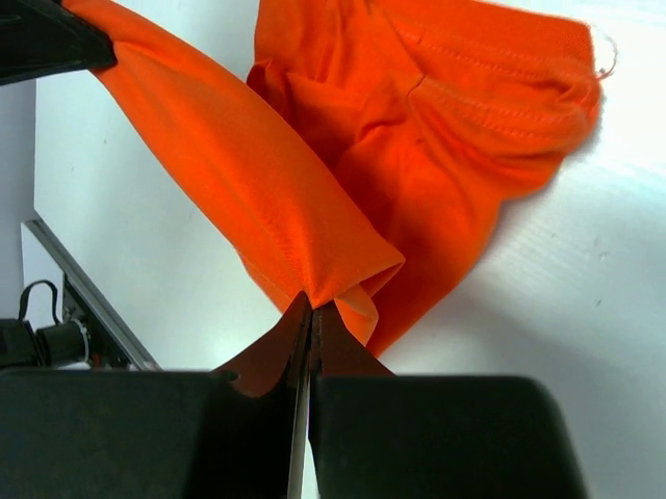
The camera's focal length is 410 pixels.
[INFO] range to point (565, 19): 7in
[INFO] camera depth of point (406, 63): 9in
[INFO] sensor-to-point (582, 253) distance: 8in
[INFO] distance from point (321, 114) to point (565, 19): 6in
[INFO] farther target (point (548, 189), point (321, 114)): point (321, 114)
